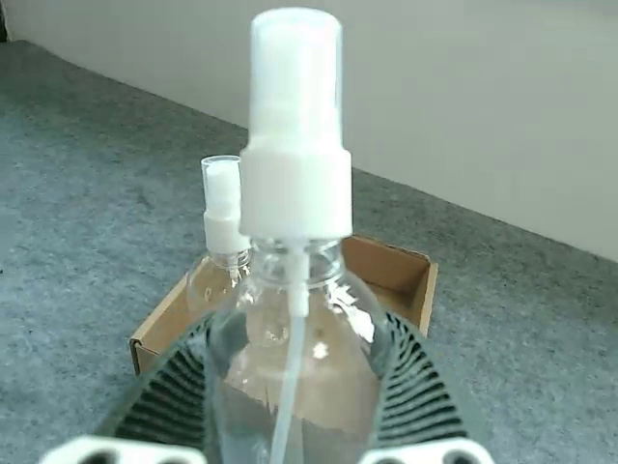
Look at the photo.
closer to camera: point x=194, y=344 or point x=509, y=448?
Comparing point x=194, y=344 and point x=509, y=448, the smaller distance from the camera belongs to point x=194, y=344.
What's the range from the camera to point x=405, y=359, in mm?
From the viewpoint of this photo, point x=405, y=359 is 100 mm away.
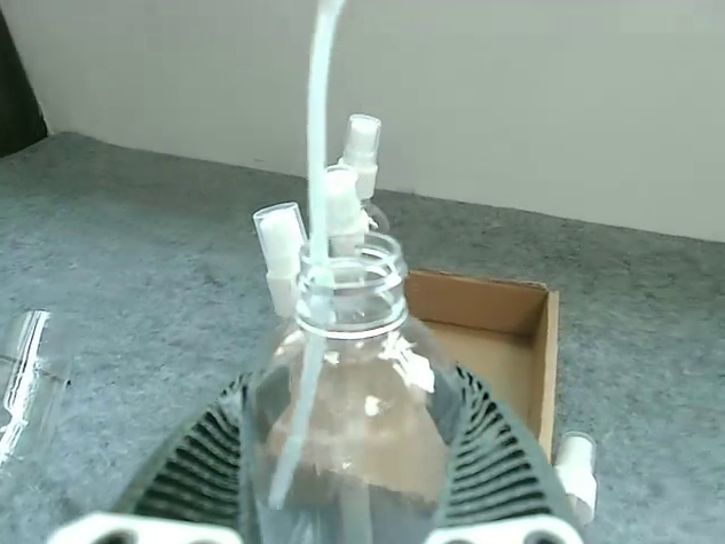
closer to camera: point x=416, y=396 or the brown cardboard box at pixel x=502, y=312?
Comparing point x=416, y=396 and the brown cardboard box at pixel x=502, y=312, the smaller distance from the camera belongs to point x=416, y=396.
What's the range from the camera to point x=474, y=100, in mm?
From the viewpoint of this photo, point x=474, y=100 is 440 mm away.
